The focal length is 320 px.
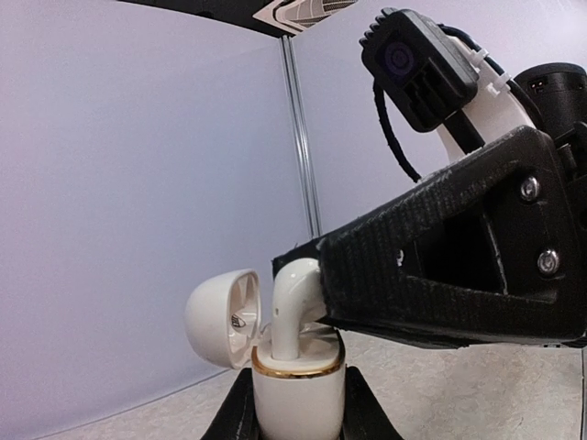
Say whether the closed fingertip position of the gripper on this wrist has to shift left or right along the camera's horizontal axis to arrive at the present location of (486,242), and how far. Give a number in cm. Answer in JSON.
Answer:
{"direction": "right", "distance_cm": 5.5}

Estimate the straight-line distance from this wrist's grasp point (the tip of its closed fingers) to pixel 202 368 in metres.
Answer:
0.701

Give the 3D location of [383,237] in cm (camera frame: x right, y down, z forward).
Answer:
(2.0, 0.4, 6.9)

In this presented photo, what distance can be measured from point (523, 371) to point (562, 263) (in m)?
0.567

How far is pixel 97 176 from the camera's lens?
1.866 feet

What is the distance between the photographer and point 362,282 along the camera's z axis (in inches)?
2.63

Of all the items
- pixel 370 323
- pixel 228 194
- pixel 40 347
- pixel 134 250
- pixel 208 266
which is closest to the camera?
pixel 370 323

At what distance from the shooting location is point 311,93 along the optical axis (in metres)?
0.951

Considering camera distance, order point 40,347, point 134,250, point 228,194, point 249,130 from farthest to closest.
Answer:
point 249,130 → point 228,194 → point 134,250 → point 40,347

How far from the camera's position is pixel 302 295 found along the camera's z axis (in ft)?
0.225

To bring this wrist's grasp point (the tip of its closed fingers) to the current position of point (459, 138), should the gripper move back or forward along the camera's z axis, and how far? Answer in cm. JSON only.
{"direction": "forward", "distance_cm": 3.0}

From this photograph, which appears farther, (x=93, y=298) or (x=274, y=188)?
(x=274, y=188)

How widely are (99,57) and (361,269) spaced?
766mm

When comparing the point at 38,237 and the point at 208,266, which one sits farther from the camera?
the point at 208,266

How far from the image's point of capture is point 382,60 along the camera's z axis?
0.124 m

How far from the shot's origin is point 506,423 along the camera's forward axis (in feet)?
1.091

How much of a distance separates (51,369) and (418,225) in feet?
2.262

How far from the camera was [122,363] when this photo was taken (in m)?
0.561

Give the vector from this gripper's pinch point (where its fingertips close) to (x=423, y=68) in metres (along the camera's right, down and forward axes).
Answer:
(0.050, -0.112, 0.018)

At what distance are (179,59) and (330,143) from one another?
1.593 ft

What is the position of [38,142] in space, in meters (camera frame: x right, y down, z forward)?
(-0.496, -0.152, 0.479)

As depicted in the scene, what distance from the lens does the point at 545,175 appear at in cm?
7.2

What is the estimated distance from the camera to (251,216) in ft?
2.757

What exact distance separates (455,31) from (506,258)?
0.106m

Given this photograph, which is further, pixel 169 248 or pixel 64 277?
pixel 169 248

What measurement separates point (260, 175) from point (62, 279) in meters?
0.560

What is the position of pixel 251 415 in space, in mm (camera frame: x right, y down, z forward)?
(-10, 44, 64)
